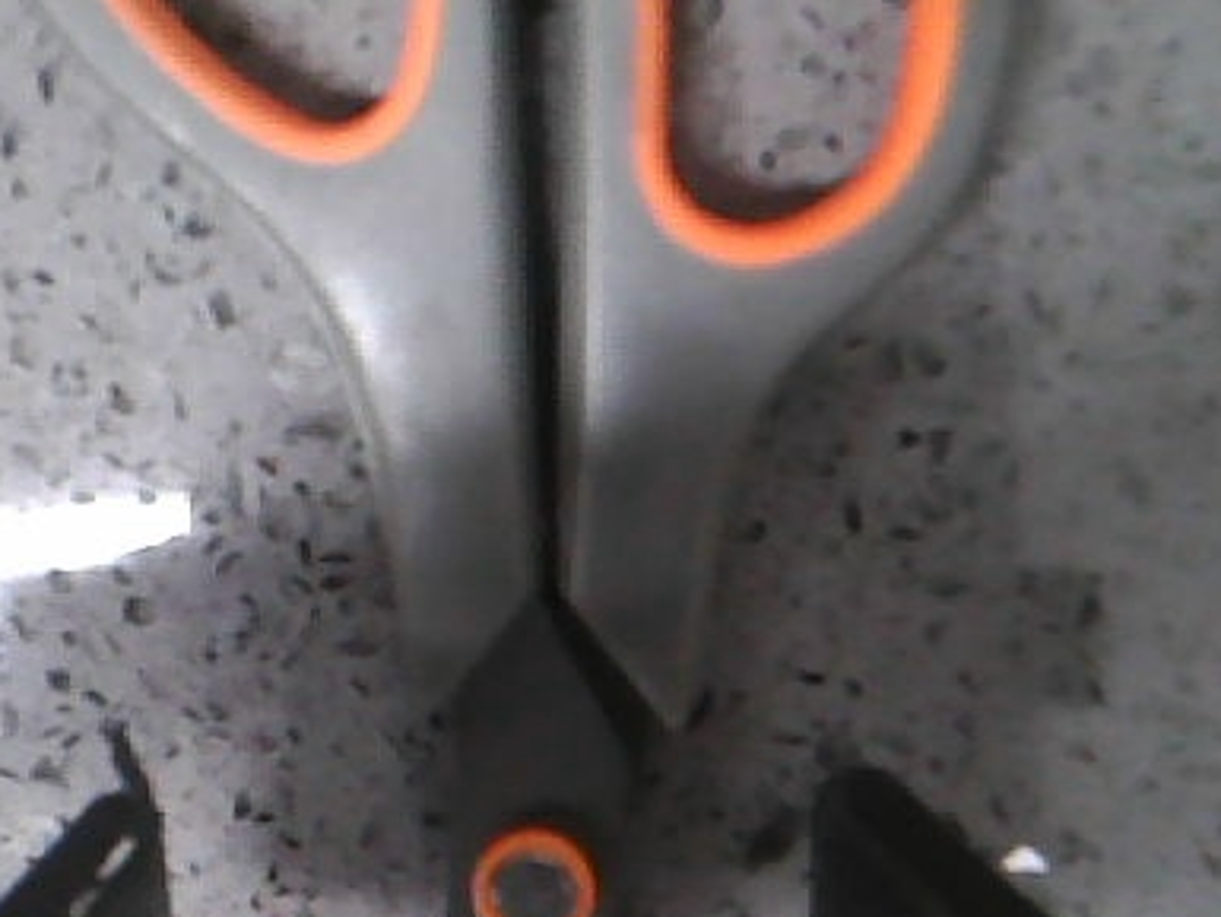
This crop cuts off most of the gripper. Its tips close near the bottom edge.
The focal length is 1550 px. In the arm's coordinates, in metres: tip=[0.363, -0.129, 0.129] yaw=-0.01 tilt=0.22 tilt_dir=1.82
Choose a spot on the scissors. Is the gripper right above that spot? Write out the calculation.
Scissors: pixel (562, 372)
Going straight down, the gripper lands at: (503, 826)
Gap right in the image ≈ 0.006 m
Gap up in the image ≈ 0.038 m
Image right, in the arm's axes = (cos(yaw), sin(yaw)) = (cos(-0.01), sin(-0.01)) = (1.000, -0.010)
Image up, in the arm's axes = (-sin(yaw), cos(yaw)) = (0.010, 1.000)
Move = gap right * image right + gap up * image up = 0.006 * (1.000, -0.010) + 0.038 * (0.010, 1.000) = (0.006, 0.038) m
Target = tip + move = (0.363, -0.129) + (0.006, 0.038) = (0.369, -0.091) m
Length of the move = sqrt(0.006^2 + 0.038^2) = 0.038 m
Lined up (within 0.02 m)? 0.038 >= 0.02, so no
